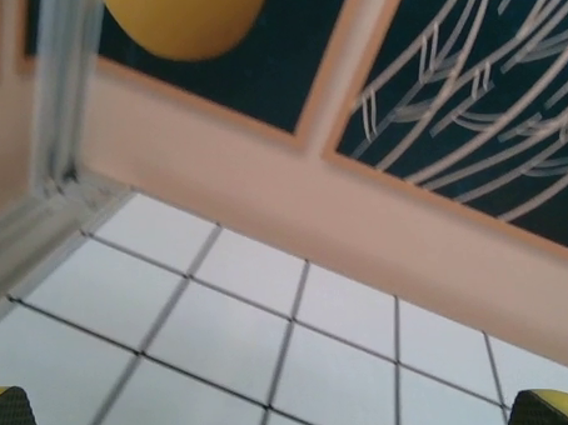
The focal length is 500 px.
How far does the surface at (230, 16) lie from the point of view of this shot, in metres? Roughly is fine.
I'd say 0.45 metres.

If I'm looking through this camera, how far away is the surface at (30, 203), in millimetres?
Its depth is about 463 millimetres.

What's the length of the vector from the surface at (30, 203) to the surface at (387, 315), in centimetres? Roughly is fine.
roughly 36 centimetres

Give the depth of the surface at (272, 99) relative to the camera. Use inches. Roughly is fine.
19 inches from the camera.

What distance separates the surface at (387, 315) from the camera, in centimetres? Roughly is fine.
Looks like 49 centimetres.

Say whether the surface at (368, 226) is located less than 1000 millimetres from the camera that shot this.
Yes.

